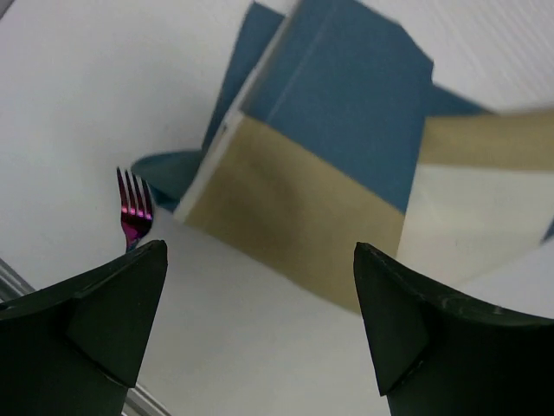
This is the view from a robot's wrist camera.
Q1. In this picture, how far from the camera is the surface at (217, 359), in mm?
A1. About 310 mm

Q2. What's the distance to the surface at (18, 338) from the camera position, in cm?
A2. About 6 cm

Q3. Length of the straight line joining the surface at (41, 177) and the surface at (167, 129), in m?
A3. About 0.12 m

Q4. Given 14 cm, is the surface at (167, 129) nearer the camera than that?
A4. No

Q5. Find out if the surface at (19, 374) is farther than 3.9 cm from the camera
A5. Yes

